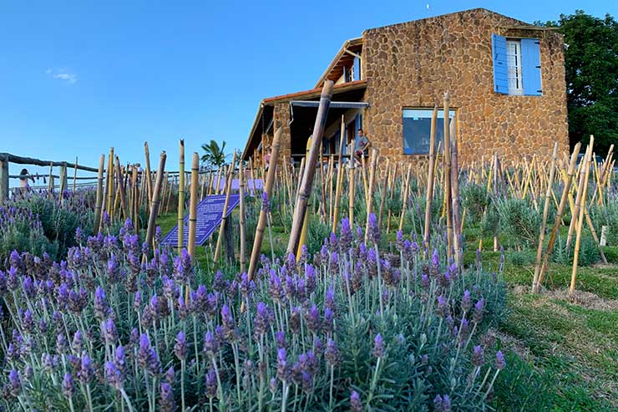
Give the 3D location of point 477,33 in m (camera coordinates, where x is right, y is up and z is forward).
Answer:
(5.58, 5.74, 14.64)

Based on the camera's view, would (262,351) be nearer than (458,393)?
Yes

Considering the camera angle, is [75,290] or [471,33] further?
[471,33]

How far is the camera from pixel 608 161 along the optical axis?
271 inches

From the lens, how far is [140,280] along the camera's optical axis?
2150 mm

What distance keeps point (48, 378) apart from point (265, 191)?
52.1 inches

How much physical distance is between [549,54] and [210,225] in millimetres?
15774

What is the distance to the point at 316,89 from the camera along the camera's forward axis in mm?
13656

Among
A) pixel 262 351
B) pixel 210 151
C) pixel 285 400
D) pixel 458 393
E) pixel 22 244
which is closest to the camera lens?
pixel 285 400

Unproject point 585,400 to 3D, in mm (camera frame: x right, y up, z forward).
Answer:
(1399, -986, 2236)

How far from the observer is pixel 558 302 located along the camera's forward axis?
11.5 ft

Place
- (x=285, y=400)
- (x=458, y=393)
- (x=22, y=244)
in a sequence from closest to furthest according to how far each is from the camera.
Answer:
(x=285, y=400) < (x=458, y=393) < (x=22, y=244)

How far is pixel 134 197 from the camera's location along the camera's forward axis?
4.41m

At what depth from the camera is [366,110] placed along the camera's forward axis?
14117 mm

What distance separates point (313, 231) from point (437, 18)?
41.2 feet

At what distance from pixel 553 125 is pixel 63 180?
1492cm

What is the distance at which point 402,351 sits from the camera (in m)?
1.32

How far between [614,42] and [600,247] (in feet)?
95.0

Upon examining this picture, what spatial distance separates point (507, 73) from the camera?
1498 cm

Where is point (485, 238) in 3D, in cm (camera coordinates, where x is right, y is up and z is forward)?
(242, -45, 604)

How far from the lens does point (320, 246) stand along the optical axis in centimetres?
421

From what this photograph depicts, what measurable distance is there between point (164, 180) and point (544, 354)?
33.3 feet

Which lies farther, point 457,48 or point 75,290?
point 457,48
